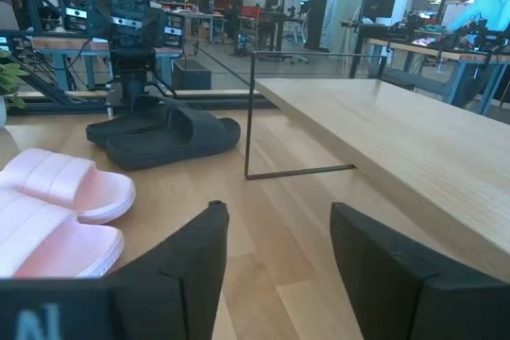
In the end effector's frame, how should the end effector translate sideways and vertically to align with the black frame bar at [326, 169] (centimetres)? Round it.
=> 11 cm right, 12 cm down
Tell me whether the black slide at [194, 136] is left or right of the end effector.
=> left
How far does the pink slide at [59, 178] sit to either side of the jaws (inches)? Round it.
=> 8 in left
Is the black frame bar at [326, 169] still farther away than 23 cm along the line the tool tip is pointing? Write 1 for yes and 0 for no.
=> 1
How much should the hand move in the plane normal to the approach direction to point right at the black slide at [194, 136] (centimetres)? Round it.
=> 11 cm left, 6 cm down
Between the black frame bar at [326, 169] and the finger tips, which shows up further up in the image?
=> the black frame bar at [326, 169]
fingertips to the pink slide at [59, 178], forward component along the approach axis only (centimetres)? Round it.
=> 20 cm
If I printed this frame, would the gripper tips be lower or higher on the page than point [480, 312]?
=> higher
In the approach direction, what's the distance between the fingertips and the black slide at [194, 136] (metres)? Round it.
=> 0.38 m
